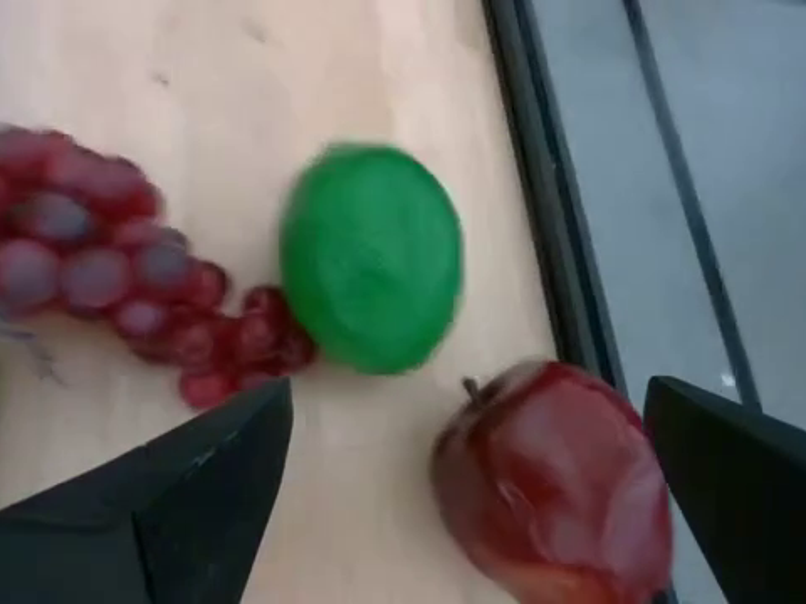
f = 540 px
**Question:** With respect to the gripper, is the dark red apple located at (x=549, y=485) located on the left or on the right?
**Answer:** right

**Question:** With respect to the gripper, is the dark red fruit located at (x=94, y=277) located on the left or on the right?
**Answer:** left

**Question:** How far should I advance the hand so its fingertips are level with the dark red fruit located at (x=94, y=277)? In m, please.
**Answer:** 0.054m

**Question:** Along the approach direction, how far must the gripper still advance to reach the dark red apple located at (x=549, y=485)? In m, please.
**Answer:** 0.039m

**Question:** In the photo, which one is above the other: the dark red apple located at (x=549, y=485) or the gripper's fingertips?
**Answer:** the gripper's fingertips

